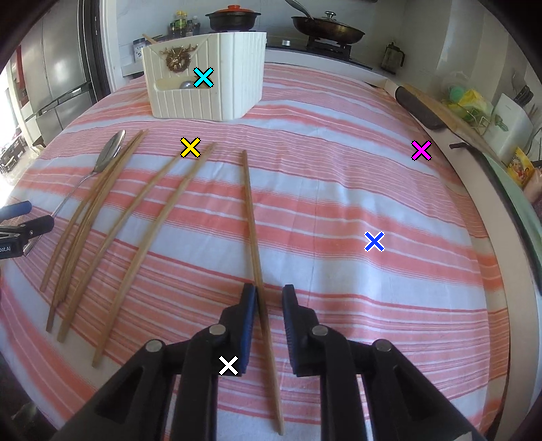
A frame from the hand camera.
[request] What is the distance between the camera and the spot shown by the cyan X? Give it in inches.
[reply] 7.6 inches from the camera.
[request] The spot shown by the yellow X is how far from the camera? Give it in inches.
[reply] Estimated at 8.1 inches.
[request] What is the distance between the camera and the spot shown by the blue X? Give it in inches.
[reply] I'd estimate 6.0 inches.
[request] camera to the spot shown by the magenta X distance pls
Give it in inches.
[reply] The spot shown by the magenta X sits about 10.6 inches away.
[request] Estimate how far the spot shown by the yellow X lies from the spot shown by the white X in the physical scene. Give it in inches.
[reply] Somewhere around 8.5 inches.
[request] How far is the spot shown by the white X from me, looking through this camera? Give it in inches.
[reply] 2.4 inches or so.
